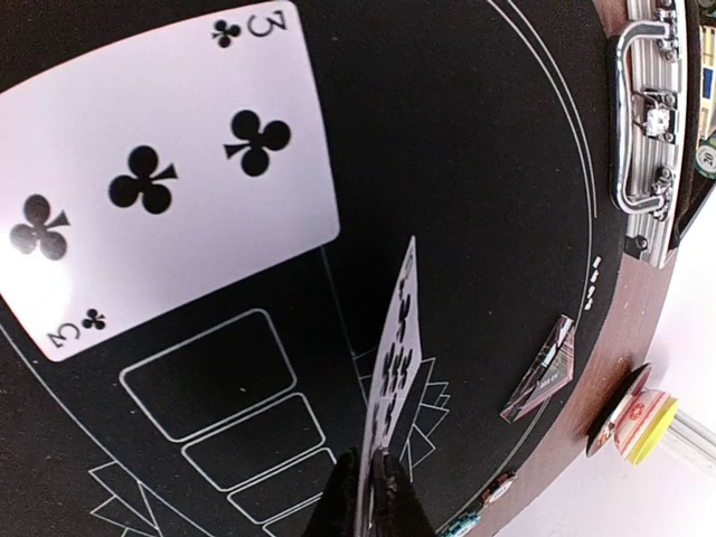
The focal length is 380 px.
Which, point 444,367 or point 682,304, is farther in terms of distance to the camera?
point 682,304

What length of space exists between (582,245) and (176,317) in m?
0.188

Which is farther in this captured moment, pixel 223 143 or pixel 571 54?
pixel 571 54

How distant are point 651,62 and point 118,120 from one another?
0.742ft

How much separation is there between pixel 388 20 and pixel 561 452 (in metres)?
0.468

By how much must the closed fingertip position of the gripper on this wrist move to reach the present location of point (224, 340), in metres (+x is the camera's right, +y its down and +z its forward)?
(-0.039, -0.034, 0.004)

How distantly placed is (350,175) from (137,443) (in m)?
0.101

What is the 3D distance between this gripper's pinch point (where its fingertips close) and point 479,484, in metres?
0.214

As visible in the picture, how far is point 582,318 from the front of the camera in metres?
0.217

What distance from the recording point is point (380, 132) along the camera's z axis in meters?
0.095

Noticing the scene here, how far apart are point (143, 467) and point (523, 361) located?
18.5 centimetres

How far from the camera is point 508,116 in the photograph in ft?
0.380

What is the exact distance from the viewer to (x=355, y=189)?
0.098 metres

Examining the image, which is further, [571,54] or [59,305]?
[571,54]

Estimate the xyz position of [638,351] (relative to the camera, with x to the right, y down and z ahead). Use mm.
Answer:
(356, 112, 395)

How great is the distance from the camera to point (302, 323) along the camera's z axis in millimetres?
107

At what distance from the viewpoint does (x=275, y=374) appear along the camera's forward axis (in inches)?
4.29

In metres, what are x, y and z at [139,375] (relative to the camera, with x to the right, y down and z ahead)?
(-0.060, 0.029, 0.086)

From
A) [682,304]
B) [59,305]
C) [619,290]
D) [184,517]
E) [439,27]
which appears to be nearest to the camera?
[59,305]

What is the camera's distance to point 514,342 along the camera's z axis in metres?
0.176

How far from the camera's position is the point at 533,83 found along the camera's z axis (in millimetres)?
116

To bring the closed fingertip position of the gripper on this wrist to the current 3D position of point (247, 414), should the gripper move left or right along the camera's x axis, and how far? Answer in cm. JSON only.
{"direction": "left", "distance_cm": 3.8}

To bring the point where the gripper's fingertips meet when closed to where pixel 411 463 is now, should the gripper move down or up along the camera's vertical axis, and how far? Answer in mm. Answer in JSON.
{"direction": "down", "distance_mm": 47}

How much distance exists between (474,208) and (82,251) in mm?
116

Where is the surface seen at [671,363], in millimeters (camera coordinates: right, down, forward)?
(473, 150, 435)

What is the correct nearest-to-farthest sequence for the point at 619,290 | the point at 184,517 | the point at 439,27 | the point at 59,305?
the point at 59,305, the point at 439,27, the point at 184,517, the point at 619,290

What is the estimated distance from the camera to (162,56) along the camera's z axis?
2.43 inches
